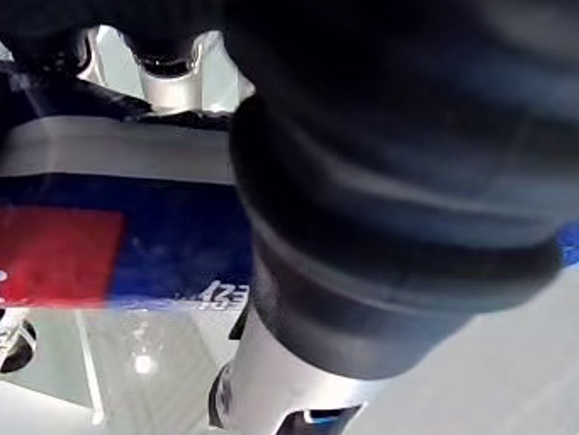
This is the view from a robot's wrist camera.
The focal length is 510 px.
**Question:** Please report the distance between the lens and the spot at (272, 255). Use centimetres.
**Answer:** 7.2 centimetres

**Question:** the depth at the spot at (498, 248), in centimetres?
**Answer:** 6.5 centimetres

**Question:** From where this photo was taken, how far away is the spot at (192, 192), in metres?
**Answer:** 0.111 metres

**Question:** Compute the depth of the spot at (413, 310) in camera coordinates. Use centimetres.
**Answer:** 6.9 centimetres

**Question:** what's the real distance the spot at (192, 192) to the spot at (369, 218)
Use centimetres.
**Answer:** 5.7 centimetres

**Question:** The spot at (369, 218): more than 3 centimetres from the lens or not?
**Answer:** yep

